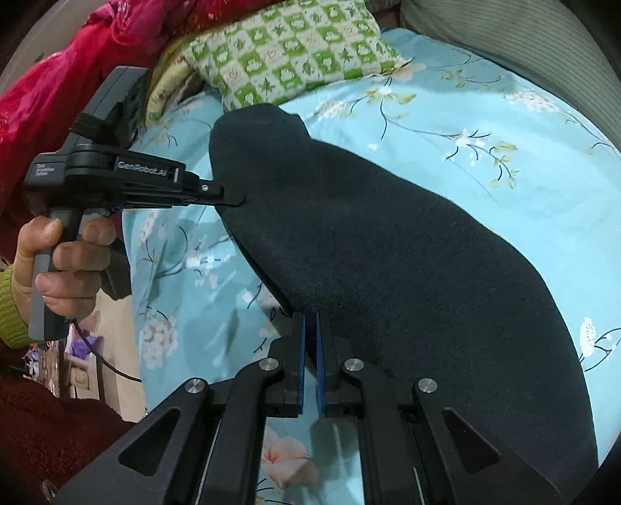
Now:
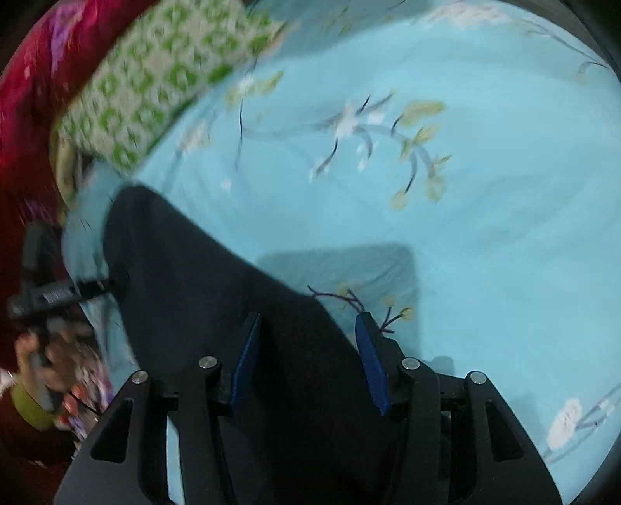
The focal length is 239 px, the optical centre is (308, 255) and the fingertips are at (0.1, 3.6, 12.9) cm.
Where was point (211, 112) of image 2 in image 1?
[351, 97]
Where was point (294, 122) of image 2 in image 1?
[428, 129]
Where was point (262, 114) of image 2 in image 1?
[402, 115]
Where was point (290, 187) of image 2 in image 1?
[430, 161]
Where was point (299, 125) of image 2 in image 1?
[432, 132]
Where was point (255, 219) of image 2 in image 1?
[405, 171]
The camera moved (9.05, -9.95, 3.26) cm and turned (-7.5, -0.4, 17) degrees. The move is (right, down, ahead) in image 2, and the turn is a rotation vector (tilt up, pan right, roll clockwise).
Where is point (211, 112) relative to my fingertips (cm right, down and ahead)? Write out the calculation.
Same point in image 1: (351, 97)
Lens distortion: too large to triangulate
Depth by eye: about 19.5 cm
Right of the camera: about -9.7 cm
Down from the camera: about -14.4 cm
Offset = (right, down, depth) - fingertips = (-9.7, -14.4, 19.5) - (0.1, 3.6, 12.9) = (-9.8, -18.0, 6.6) cm
Between the fingers? no
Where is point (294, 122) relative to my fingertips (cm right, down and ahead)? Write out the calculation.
Same point in image 1: (428, 129)
Lens distortion: too large to triangulate
Depth by eye: about 14.6 cm
Right of the camera: about -0.9 cm
Down from the camera: about -9.1 cm
Offset = (right, down, depth) - fingertips = (-0.9, -9.1, 14.6) - (0.1, 3.6, 12.9) = (-1.0, -12.7, 1.7) cm
Between the fingers? no
